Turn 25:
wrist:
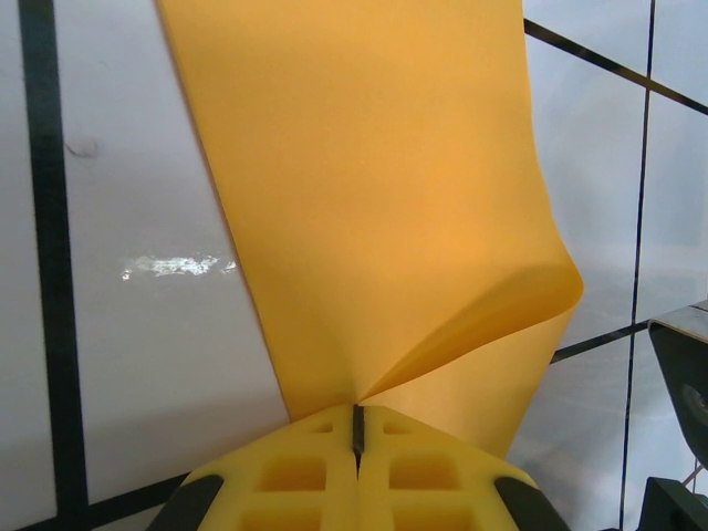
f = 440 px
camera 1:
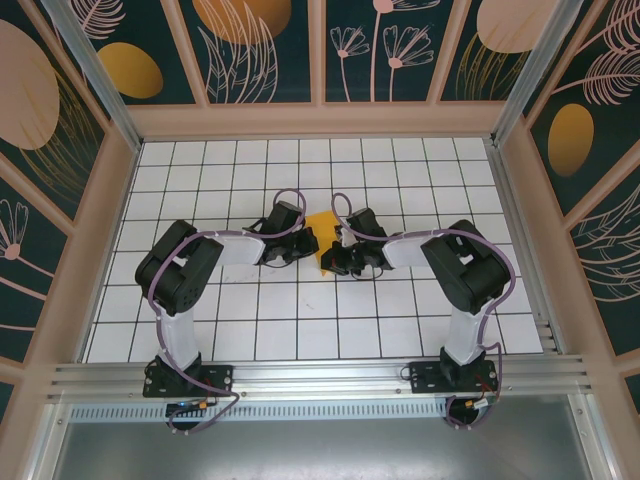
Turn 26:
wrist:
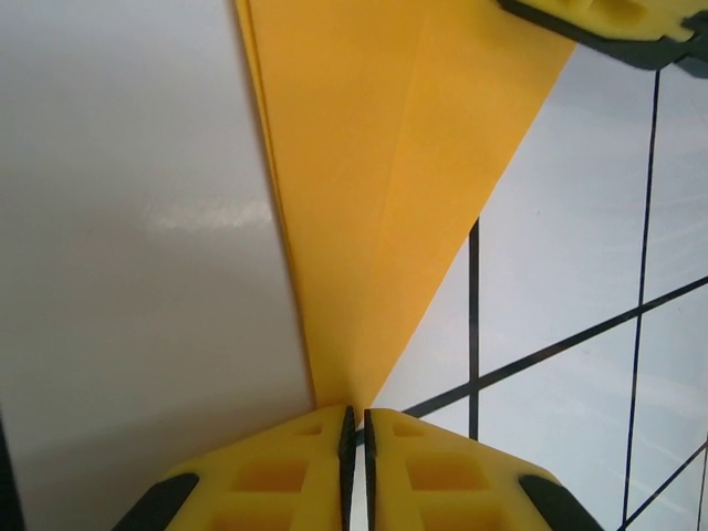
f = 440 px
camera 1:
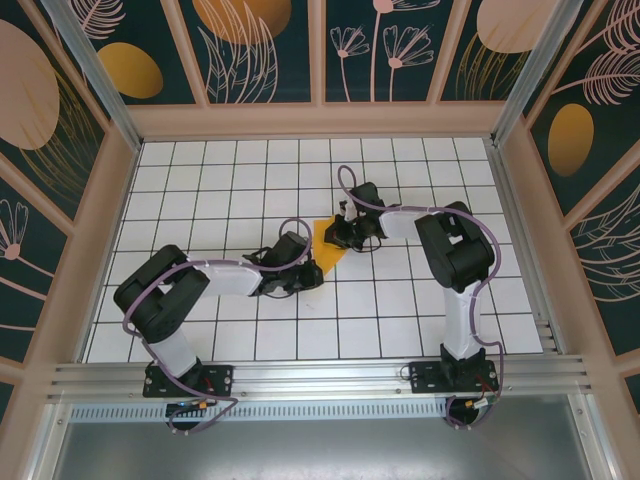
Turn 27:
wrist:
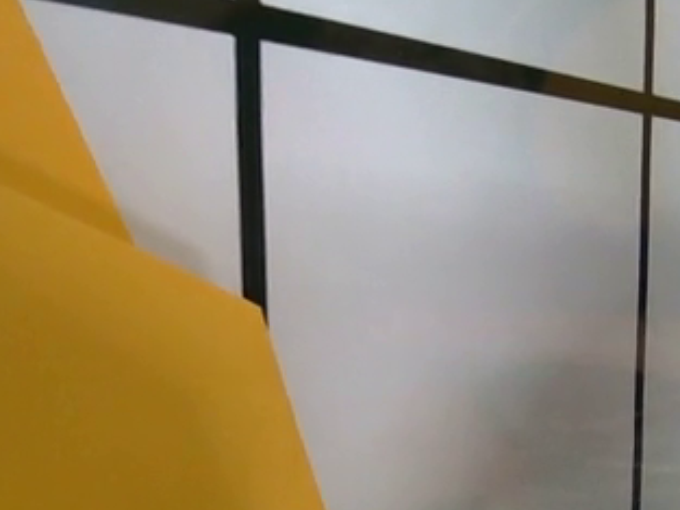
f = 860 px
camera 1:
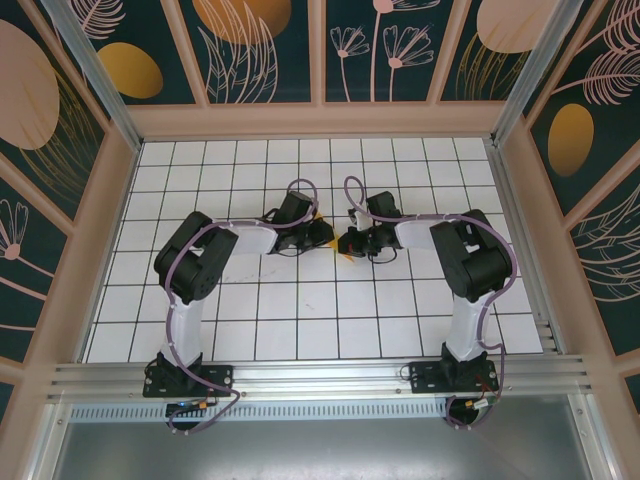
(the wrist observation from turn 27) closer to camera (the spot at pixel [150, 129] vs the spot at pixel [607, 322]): The spot at pixel [150, 129].
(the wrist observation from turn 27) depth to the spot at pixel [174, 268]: 3.5 in.
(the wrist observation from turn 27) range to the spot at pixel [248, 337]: 3.7 in.
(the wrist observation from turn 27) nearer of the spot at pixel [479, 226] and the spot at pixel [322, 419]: The spot at pixel [322, 419].
